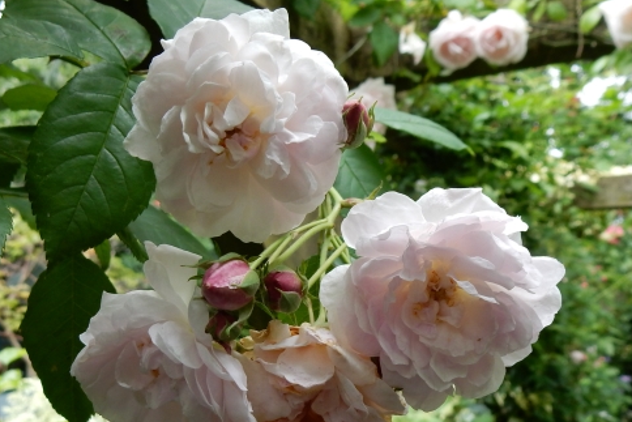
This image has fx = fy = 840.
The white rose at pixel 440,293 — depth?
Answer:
The camera is separated from the white rose at pixel 440,293 by 26.4 centimeters.
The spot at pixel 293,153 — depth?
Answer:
The camera is separated from the spot at pixel 293,153 by 26.6 centimeters.
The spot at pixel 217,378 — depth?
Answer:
The camera is separated from the spot at pixel 217,378 by 25.7 centimeters.
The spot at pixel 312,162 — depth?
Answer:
The camera is separated from the spot at pixel 312,162 by 27.0 centimeters.
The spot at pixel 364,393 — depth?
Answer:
The camera is separated from the spot at pixel 364,393 by 27.2 centimeters.
